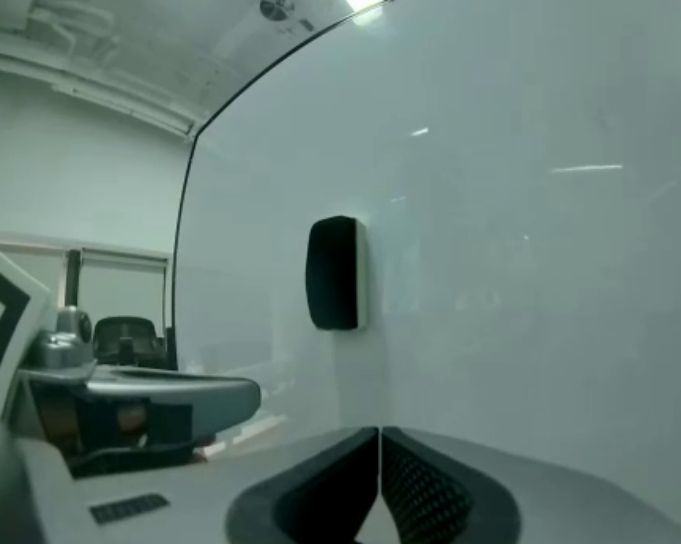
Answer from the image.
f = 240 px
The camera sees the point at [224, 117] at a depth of 21.5 inches.
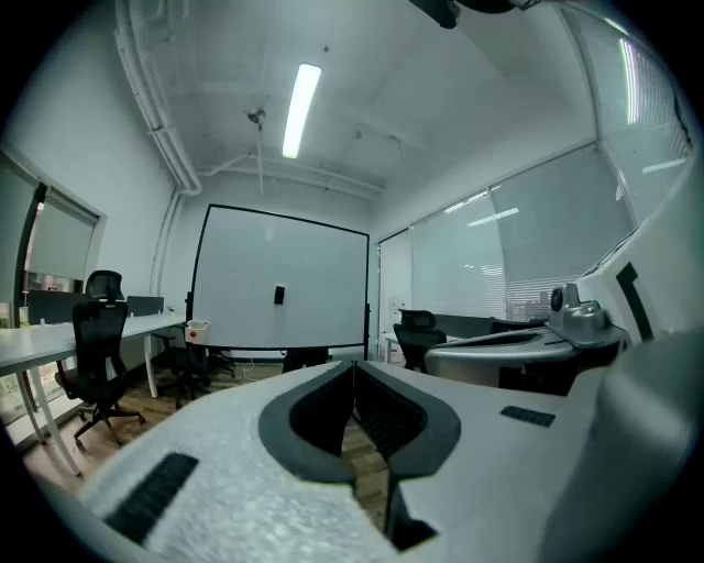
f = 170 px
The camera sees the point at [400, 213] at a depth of 108.5 inches.
